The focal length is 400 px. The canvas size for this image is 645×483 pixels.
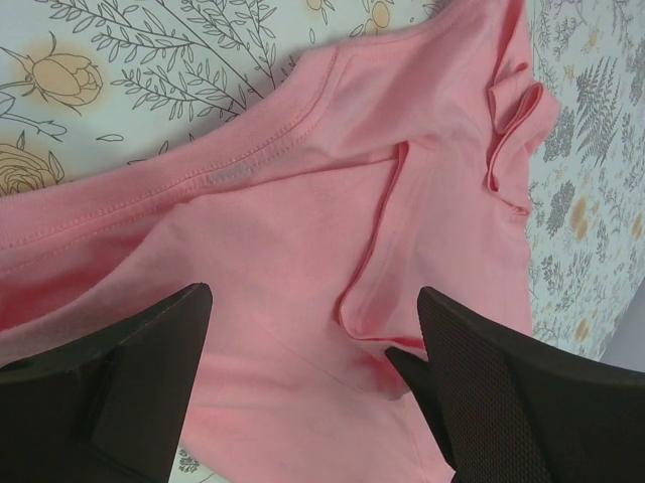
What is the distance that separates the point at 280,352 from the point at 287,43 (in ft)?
0.50

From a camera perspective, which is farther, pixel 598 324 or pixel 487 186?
pixel 598 324

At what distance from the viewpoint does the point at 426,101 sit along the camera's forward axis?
0.654ft

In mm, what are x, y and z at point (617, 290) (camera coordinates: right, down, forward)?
(541, 81, 698)

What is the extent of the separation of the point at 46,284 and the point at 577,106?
440mm

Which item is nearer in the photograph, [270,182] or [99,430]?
[99,430]

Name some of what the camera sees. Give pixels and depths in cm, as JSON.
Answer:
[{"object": "pink t-shirt", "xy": [282, 231], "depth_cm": 18.9}]

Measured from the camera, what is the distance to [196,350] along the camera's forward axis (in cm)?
13.4

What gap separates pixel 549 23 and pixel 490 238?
16.9 cm

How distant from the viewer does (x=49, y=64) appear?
0.403 feet

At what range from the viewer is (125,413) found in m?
0.09

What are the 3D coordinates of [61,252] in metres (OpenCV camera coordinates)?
(-0.089, 0.002, 0.138)

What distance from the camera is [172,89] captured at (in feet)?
0.48

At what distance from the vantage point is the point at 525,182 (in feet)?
1.07

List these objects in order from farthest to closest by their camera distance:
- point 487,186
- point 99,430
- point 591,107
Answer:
point 591,107
point 487,186
point 99,430

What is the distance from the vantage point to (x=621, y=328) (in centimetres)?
81.9

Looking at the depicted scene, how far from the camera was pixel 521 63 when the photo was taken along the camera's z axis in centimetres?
26.7

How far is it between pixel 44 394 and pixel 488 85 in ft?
0.96
